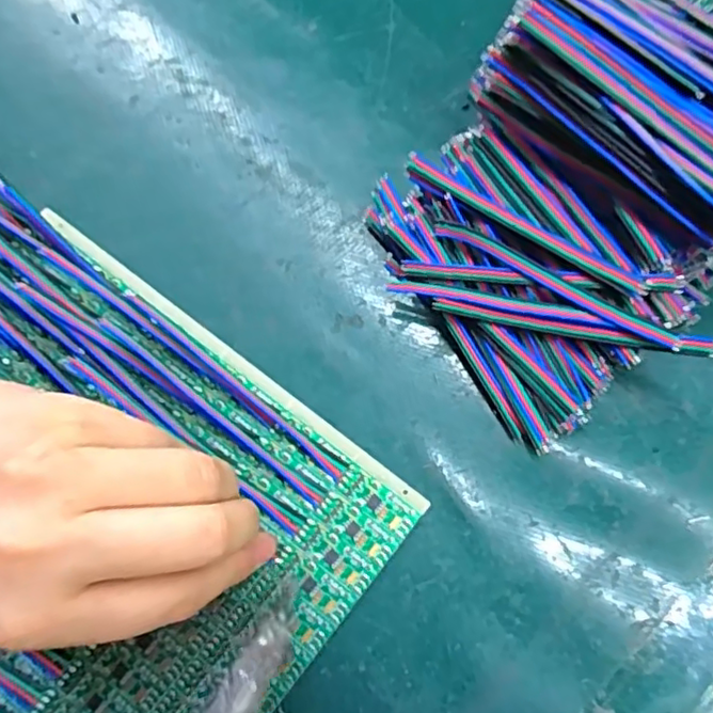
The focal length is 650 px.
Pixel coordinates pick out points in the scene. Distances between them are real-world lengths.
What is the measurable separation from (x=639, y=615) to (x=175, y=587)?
15.1 centimetres

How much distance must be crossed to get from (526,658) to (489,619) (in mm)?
18

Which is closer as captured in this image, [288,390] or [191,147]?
[288,390]

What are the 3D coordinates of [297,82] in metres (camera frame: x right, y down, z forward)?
(-0.023, -0.116, 0.291)

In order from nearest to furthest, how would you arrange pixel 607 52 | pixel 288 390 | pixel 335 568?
pixel 607 52
pixel 335 568
pixel 288 390

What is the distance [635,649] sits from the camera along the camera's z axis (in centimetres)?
20.4

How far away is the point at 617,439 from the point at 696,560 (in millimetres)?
50

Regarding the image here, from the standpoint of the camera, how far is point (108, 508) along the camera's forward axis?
0.588 feet

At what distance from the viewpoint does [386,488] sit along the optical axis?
234 mm

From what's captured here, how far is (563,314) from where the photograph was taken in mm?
221

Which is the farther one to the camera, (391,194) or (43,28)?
(43,28)

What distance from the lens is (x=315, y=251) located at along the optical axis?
10.59 inches

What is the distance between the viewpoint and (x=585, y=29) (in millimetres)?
202

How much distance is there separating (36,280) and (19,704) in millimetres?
152

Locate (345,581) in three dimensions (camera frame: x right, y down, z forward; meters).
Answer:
(-0.003, 0.079, 0.226)

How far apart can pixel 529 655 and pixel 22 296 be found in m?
0.23

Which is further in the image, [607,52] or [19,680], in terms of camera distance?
[19,680]

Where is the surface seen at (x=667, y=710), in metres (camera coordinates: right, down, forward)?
(0.104, 0.119, 0.198)

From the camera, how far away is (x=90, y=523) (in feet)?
0.57

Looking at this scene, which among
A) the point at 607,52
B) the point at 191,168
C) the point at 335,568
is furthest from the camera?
the point at 191,168

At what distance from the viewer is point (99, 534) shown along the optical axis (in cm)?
17.5

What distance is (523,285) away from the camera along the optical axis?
0.23 meters

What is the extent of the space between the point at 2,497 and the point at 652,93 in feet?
0.71
